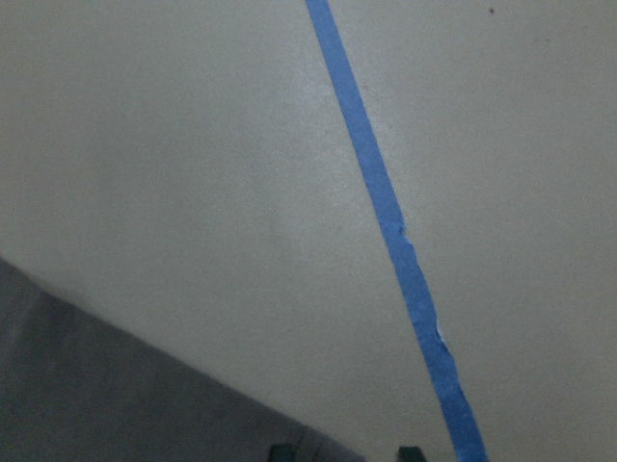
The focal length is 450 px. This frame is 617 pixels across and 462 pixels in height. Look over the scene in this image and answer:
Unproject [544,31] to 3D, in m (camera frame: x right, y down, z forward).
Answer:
(0.109, -0.092, 0.206)

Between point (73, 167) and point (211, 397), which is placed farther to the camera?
point (73, 167)

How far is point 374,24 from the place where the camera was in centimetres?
21.2

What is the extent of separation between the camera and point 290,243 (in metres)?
0.180

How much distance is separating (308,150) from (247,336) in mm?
82

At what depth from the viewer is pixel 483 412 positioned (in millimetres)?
157

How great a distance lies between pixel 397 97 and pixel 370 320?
0.326 ft

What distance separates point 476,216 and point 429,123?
0.150ft

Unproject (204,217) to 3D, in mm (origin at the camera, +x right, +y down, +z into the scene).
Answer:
(-44, -5, 186)

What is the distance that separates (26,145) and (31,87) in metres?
0.032

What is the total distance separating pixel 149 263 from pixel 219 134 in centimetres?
6.4

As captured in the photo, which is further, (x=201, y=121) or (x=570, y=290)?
(x=201, y=121)

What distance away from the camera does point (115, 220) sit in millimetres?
188

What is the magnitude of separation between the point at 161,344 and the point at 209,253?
0.039 m

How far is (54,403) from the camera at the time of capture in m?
0.166

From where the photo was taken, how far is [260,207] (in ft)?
0.611

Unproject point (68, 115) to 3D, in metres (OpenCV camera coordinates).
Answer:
(-0.111, -0.053, 0.206)

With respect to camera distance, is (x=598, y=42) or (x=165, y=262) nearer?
(x=165, y=262)

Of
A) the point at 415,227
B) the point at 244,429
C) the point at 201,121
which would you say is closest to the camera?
the point at 244,429

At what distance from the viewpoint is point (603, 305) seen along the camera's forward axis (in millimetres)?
166

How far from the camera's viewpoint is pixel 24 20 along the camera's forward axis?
0.737ft

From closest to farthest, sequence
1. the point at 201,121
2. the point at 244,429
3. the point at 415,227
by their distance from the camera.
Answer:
1. the point at 244,429
2. the point at 415,227
3. the point at 201,121

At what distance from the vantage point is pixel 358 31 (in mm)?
212
